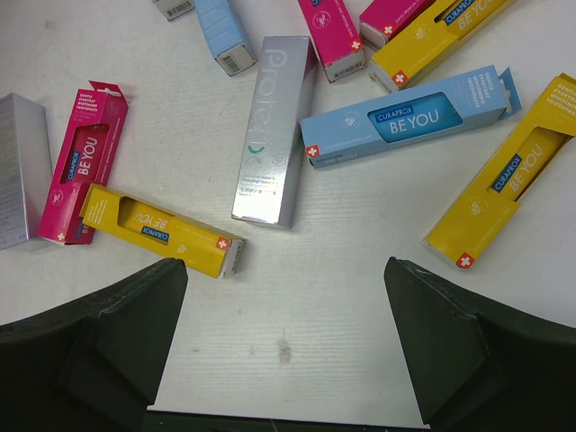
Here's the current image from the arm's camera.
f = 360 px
> Ignoring left and right, is the yellow carton at (504,189) up or down from the light blue carton at (409,117) in the picture?
down
> relative to the light blue carton at (409,117), is the yellow carton at (504,189) left or right in the picture?
right
> For the yellow carton at (504,189), the stationary target, which direction must the silver carton at (274,130) be moved horizontally in the image?
right
